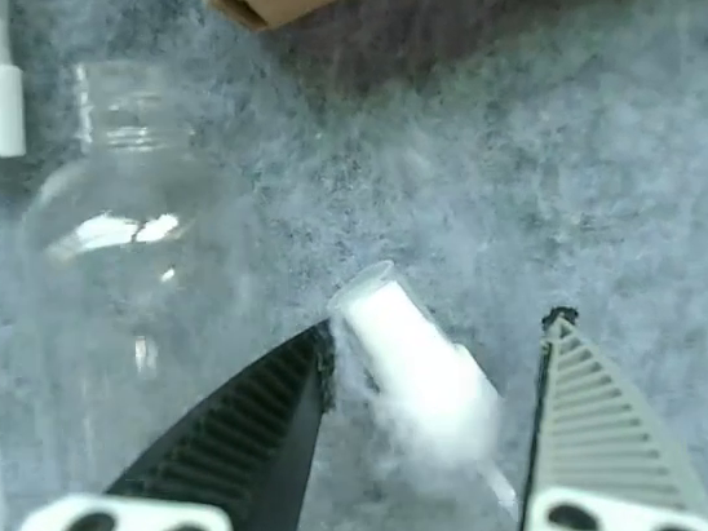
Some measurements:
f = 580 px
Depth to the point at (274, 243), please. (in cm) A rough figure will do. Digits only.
13
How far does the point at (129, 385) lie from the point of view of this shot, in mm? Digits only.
135
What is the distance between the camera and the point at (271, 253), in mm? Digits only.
129
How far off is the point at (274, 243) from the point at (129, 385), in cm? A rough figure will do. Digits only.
5
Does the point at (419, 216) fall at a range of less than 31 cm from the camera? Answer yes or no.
yes
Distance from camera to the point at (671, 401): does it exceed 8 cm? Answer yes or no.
yes
